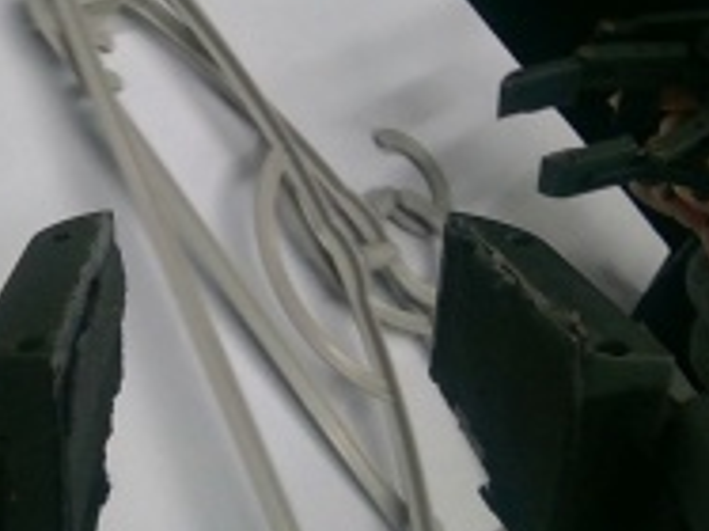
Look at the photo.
What's the distance to point (437, 229) from the camera position? Use centimetres.
=> approx. 44.0 cm
What's the distance to point (528, 472) from the camera position? Use centimetres.
=> approx. 8.5 cm
What's the distance to point (195, 66) from the camera position? Use centimetres.
=> approx. 37.8 cm
What's the distance to point (384, 347) from the camera position? Use centimetres.
=> approx. 36.9 cm
What's the distance to point (555, 183) from the camera position? Use centimetres.
=> approx. 37.1 cm
